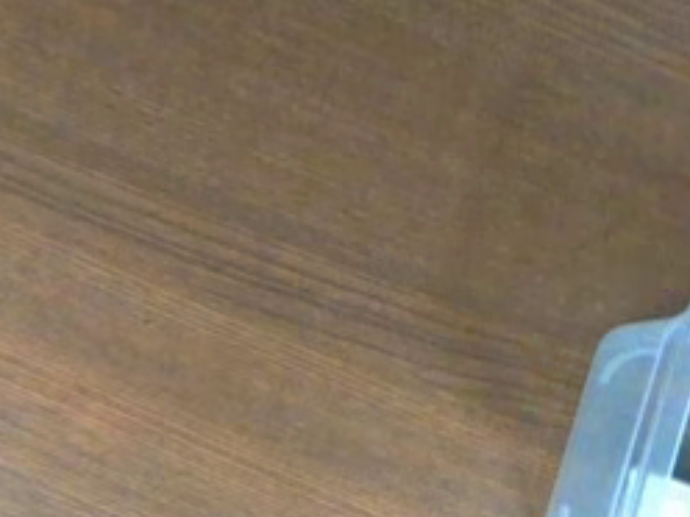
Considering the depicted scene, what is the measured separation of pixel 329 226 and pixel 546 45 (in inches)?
5.20

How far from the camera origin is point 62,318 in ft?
1.25

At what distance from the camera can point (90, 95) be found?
0.39 meters

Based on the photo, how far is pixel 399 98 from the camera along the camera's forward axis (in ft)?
1.35

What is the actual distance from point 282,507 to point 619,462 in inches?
5.39

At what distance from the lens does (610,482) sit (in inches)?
14.40

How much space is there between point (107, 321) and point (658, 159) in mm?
258

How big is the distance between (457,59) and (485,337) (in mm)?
126

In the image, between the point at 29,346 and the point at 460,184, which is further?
the point at 460,184

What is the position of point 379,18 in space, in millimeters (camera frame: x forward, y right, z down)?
(413, 15, -110)

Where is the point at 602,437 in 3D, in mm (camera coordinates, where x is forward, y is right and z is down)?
(392, 106, 74)

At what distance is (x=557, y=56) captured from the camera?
42.3 centimetres

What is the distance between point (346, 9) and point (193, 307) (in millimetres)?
152

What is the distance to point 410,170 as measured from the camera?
408 mm

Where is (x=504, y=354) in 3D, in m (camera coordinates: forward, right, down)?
(0.406, 0.069, 0.041)

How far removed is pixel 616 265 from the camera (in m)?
0.42

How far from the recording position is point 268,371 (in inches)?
15.40

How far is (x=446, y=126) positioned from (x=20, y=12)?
0.20 metres

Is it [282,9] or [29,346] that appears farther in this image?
[282,9]

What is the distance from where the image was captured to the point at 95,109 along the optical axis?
0.39 meters
